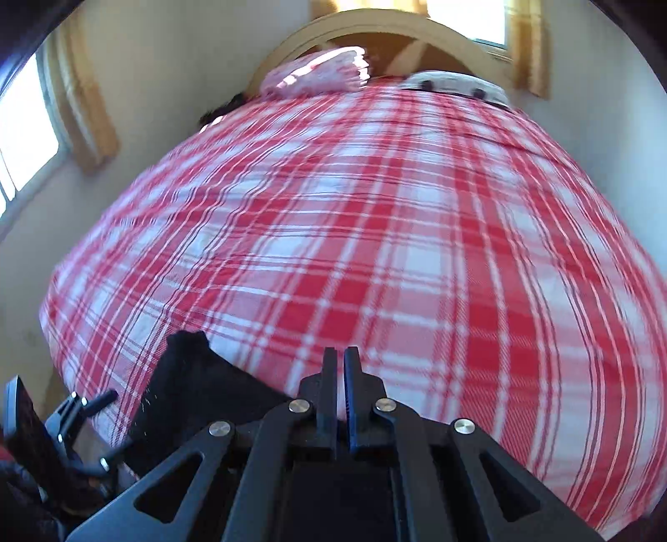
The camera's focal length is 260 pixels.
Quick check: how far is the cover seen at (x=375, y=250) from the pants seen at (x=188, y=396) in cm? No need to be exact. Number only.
24

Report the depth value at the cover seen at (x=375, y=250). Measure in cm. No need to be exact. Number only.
27

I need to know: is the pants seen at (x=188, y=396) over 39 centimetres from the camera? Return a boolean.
False

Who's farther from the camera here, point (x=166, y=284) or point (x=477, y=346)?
point (x=166, y=284)

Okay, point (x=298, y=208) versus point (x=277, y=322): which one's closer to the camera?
point (x=277, y=322)

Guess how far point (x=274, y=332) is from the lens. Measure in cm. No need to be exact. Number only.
22

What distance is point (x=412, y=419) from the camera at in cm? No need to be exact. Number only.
7

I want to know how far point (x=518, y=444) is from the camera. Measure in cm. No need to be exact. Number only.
14

